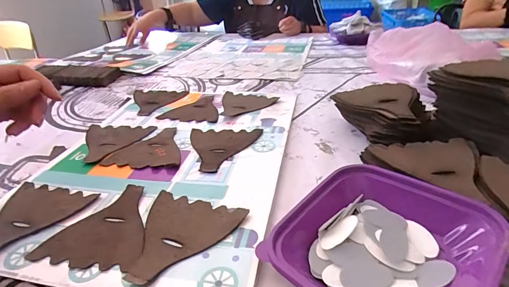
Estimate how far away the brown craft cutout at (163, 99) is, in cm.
74.4
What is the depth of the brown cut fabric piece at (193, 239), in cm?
36.0
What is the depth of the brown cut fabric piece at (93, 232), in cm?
38.9
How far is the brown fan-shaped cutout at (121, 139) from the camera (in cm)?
57.8
